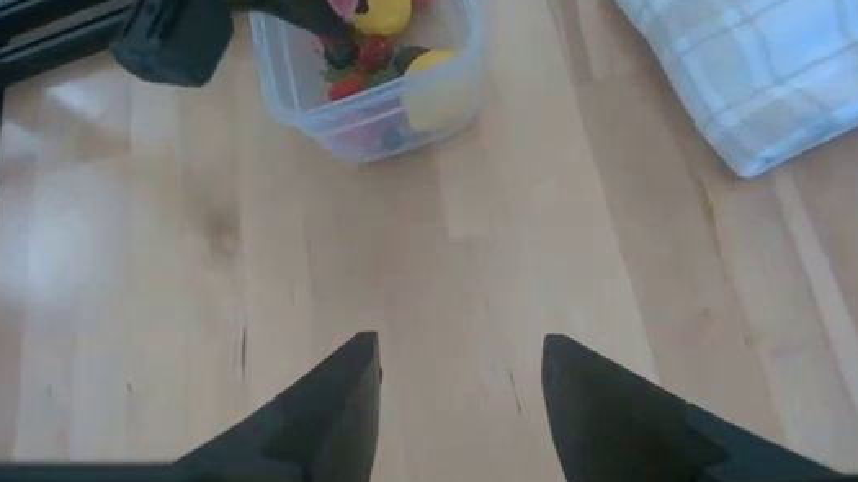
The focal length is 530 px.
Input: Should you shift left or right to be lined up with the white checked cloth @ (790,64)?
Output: right
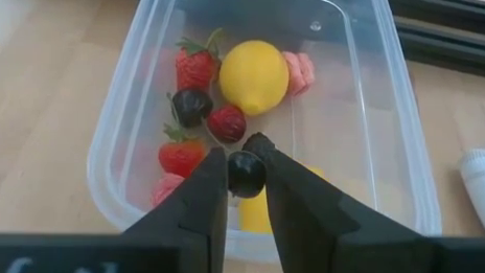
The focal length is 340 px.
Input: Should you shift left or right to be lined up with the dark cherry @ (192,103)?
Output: left
